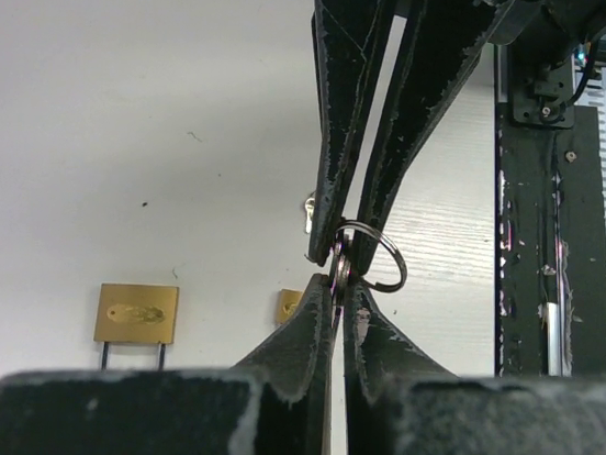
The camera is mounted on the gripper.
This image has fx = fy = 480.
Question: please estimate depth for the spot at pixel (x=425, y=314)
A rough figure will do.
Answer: 45 cm

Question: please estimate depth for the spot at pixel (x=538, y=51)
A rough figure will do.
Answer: 47 cm

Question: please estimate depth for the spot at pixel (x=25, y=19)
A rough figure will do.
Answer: 51 cm

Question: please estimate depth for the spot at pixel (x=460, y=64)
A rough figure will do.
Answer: 9 cm

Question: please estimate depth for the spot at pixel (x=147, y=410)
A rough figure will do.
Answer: 3 cm

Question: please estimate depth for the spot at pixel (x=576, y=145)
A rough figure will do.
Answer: 48 cm

